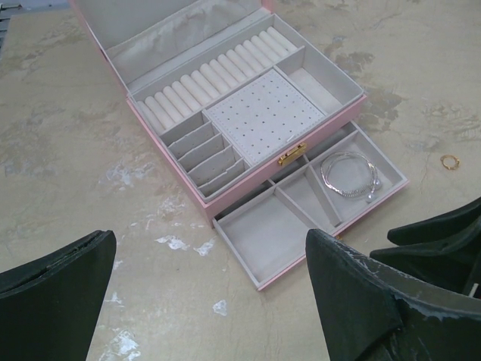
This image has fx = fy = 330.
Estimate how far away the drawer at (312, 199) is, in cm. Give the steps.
True size ≈ 21.9 cm
Opposite edges: (235, 255), (380, 151)
Apparent size = sqrt((380 - 235)^2 + (255 - 151)^2) = 178 px
Distance = focal length * true size / apparent size = 330 * 21.9 / 178 = 40.6 cm
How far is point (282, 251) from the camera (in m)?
0.380
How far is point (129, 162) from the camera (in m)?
0.443
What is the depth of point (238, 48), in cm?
42.5
